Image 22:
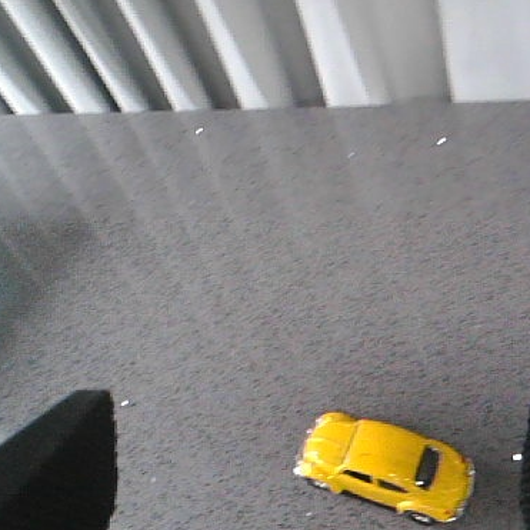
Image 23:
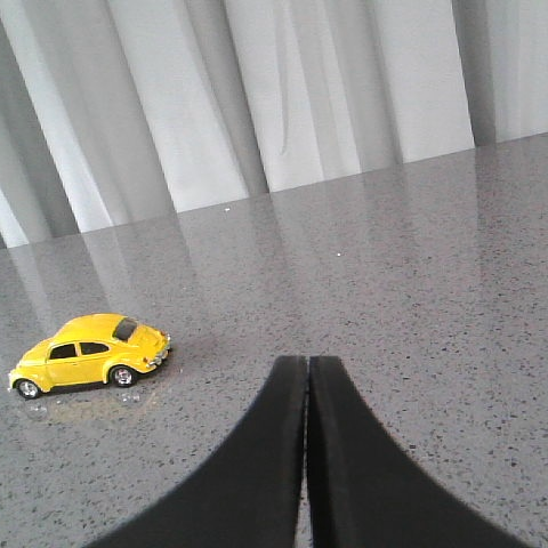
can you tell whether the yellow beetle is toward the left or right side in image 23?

left

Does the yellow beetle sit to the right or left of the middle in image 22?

right

